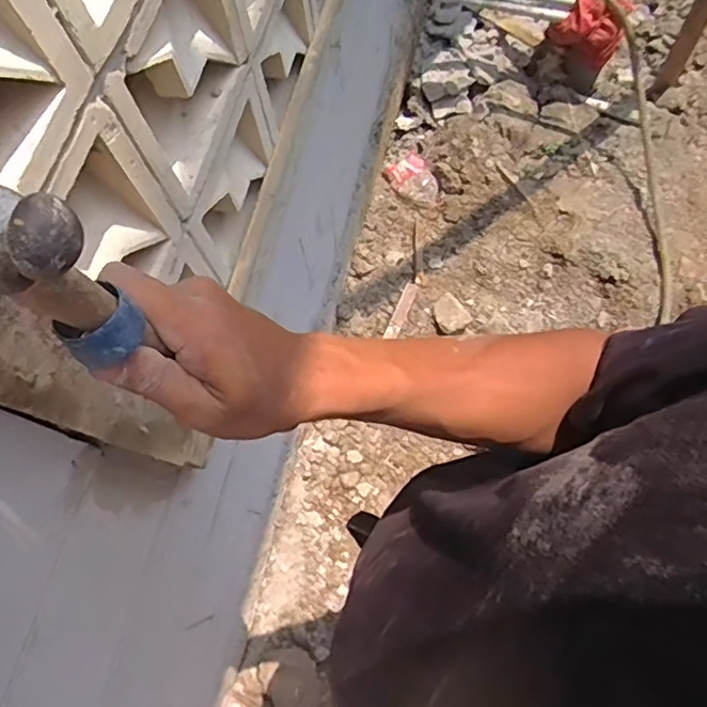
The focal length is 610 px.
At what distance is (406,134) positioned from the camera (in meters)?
1.657

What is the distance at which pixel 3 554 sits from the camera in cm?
39.7

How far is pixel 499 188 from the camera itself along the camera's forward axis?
1598 millimetres

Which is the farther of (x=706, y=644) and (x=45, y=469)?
(x=45, y=469)

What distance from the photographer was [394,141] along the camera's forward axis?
5.419 ft

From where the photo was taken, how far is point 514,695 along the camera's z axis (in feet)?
0.750

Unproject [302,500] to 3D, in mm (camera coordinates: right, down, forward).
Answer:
(-117, 318, 1394)

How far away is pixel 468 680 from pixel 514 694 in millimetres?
32

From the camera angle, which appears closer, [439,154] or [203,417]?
[203,417]

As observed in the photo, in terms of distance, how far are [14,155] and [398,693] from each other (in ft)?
1.117

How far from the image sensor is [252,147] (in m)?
0.713

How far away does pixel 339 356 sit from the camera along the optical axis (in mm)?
362

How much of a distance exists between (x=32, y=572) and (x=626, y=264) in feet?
4.657

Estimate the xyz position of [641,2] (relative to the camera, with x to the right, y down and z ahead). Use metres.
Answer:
(0.861, -1.057, 1.779)

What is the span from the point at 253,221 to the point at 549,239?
1.014 metres

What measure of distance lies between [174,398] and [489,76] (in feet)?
5.322

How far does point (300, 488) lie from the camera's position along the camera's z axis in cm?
139.0

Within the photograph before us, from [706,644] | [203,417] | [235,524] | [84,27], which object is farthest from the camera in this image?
[235,524]

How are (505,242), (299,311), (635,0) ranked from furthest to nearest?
1. (635,0)
2. (505,242)
3. (299,311)

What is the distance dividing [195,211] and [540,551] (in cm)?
43.2

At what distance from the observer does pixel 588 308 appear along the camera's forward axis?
1521 millimetres

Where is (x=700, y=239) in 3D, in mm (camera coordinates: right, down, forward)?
(851, -288, 1539)

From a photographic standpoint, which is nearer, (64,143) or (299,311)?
(64,143)
